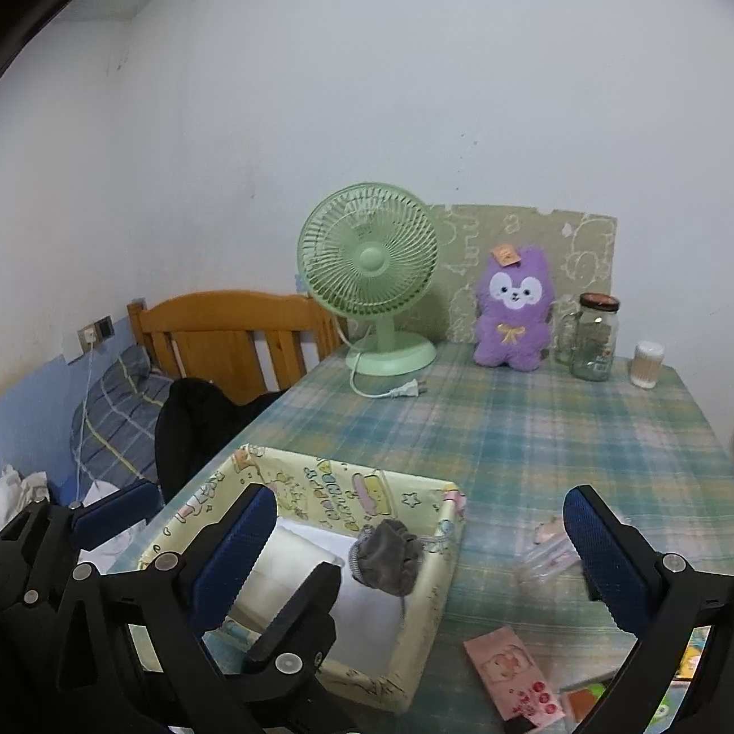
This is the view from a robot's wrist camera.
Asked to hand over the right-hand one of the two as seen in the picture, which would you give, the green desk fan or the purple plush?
the purple plush
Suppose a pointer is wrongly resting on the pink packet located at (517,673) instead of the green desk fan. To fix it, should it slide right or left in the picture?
left
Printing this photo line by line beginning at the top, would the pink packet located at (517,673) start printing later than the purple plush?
yes
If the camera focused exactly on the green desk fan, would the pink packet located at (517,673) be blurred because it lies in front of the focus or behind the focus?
in front of the focus
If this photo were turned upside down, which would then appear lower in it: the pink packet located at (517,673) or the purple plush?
the purple plush
